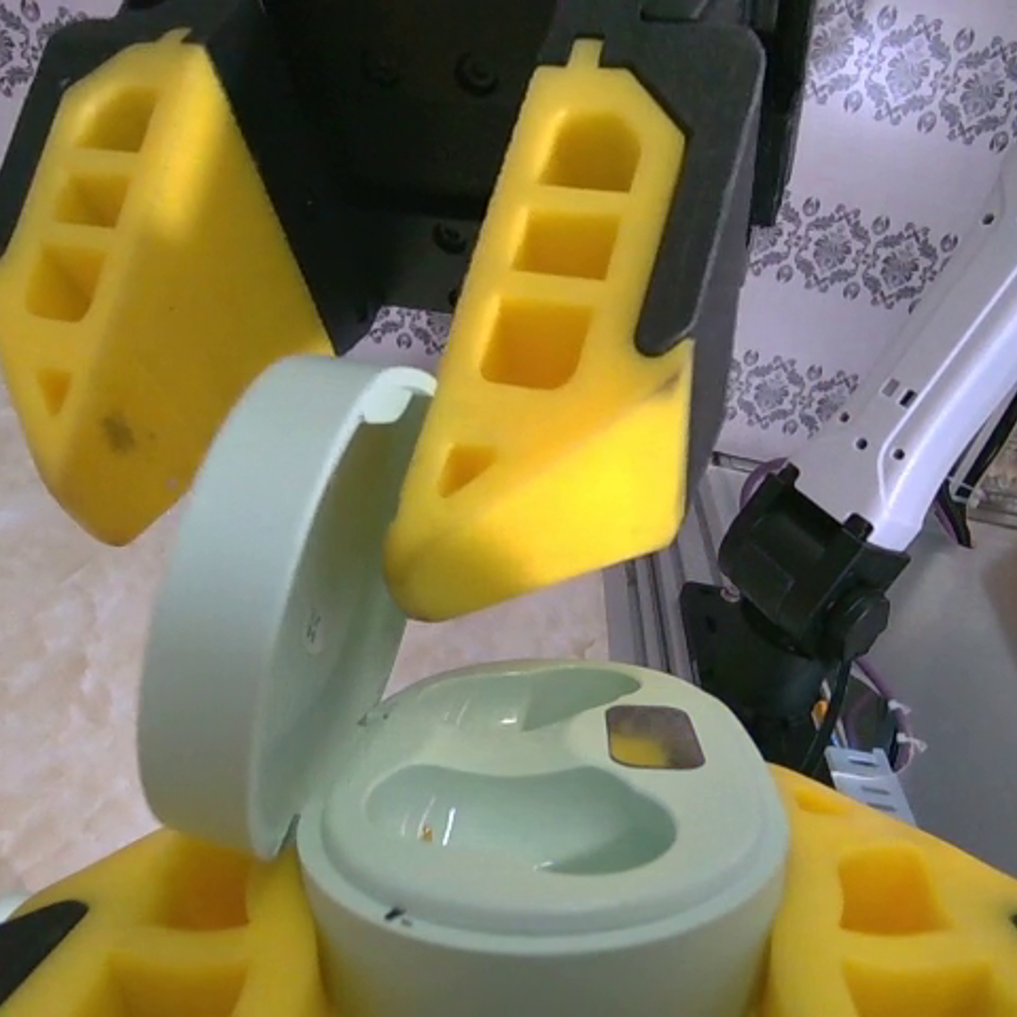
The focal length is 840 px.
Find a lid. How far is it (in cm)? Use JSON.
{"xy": [280, 623], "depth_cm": 6.1}
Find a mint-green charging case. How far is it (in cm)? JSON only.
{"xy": [530, 837], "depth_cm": 7.0}
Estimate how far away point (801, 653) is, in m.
0.46
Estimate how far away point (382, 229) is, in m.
0.15
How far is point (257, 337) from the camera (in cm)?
13.1
